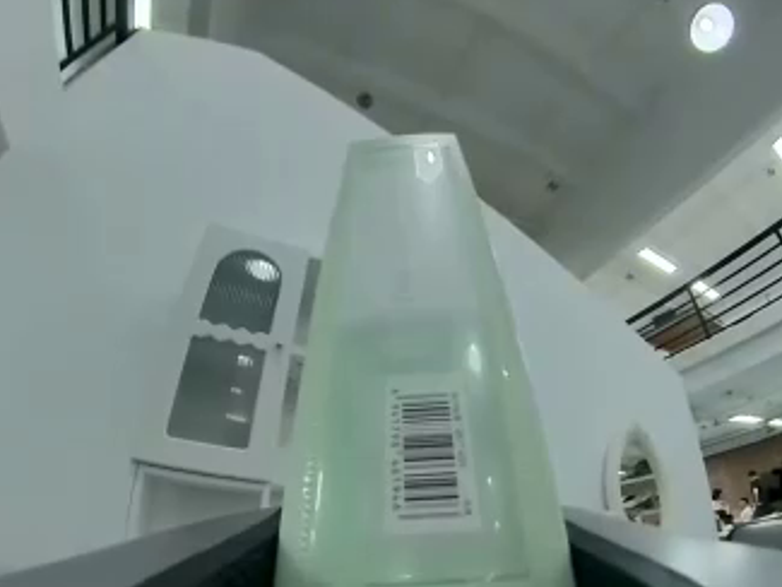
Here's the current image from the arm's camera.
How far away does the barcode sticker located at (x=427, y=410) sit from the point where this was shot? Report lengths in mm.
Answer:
approx. 97mm
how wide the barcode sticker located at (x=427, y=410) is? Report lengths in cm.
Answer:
approx. 2cm
